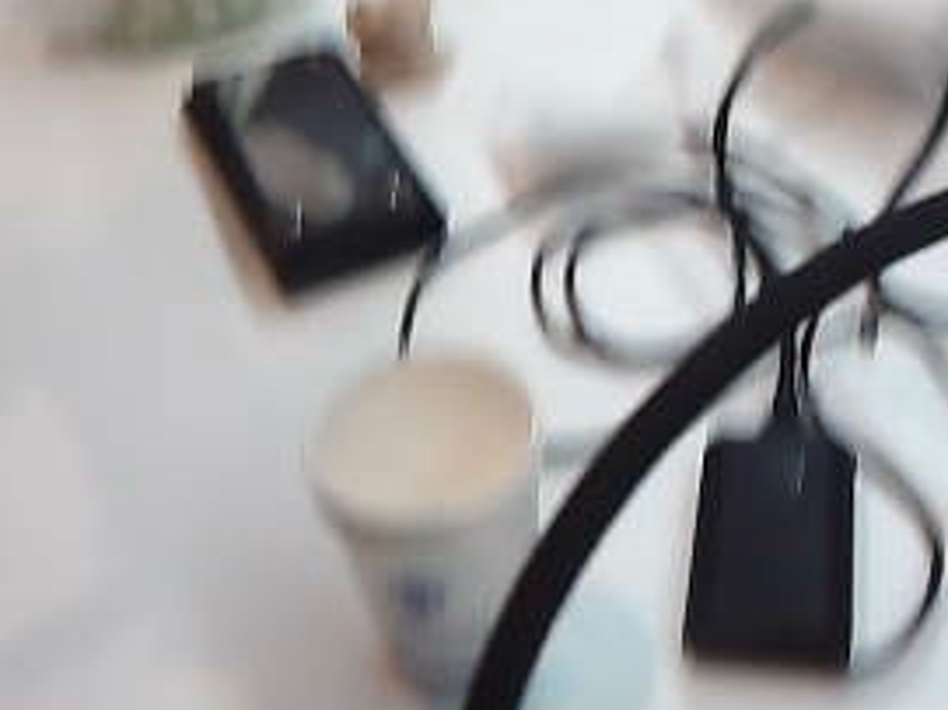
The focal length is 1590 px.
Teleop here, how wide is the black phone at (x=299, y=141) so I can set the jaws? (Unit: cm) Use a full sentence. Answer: The black phone at (x=299, y=141) is approximately 7.8 centimetres in width.
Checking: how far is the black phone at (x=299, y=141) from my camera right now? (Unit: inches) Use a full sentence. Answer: The black phone at (x=299, y=141) lies at roughly 29.3 inches from the camera.
